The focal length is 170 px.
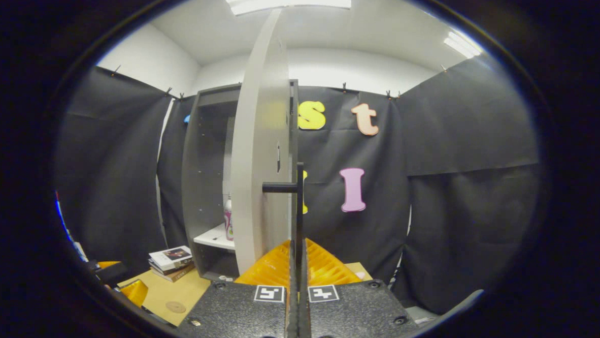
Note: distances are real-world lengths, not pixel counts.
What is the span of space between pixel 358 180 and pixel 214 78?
6.172 feet

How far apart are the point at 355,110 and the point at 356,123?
12.8 centimetres

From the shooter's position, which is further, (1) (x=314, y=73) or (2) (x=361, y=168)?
(1) (x=314, y=73)

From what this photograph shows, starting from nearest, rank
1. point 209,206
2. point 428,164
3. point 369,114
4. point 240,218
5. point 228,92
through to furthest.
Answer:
1. point 240,218
2. point 228,92
3. point 209,206
4. point 428,164
5. point 369,114

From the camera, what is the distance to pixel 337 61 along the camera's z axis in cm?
120.7

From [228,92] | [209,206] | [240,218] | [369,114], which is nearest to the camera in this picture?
[240,218]

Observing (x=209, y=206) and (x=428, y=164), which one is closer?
(x=209, y=206)

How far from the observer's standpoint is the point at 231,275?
509mm

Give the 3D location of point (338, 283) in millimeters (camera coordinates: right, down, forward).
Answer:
(20, 64, 61)

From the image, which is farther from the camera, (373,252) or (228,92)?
(373,252)

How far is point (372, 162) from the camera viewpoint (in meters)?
0.991

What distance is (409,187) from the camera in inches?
37.14

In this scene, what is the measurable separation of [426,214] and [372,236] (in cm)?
40.5

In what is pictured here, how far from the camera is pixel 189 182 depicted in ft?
1.612

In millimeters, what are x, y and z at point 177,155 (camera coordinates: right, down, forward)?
(-889, -125, 946)

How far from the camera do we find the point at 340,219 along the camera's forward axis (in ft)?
3.199

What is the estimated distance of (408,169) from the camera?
3.119 ft

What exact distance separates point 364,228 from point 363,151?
23.06 inches

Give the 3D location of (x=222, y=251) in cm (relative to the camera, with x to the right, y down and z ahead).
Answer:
(-39.6, 47.7, 66.6)

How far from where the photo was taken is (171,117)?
98.0 centimetres

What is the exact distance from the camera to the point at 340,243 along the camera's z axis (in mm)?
957

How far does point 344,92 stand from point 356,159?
631mm

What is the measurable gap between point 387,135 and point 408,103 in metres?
0.354
